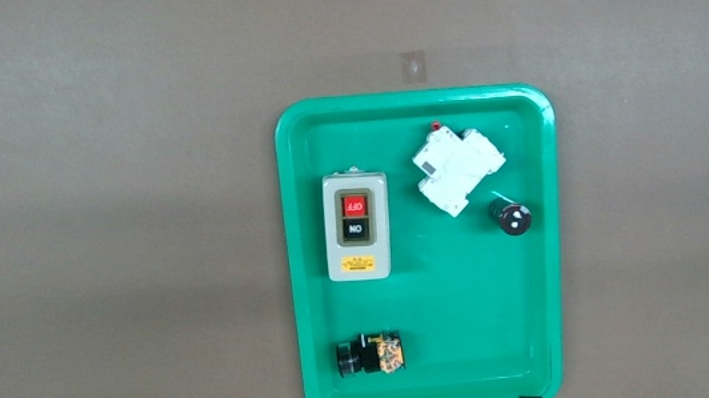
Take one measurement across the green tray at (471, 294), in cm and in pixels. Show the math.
True size ≈ 26.2 cm
Edges: (290, 266), (559, 244)
Apparent size = √((559 - 290)² + (266 - 244)²) = 270 px
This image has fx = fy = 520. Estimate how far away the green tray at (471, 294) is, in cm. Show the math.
Distance from the camera = focal length × true size / apparent size = 520 × 26.2 / 270 = 50.5 cm
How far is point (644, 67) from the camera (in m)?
0.51
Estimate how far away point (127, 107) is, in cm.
49.4
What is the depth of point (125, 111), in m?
0.49
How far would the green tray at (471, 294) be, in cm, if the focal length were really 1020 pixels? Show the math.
Distance from the camera = focal length × true size / apparent size = 1020 × 26.2 / 270 = 99.0 cm
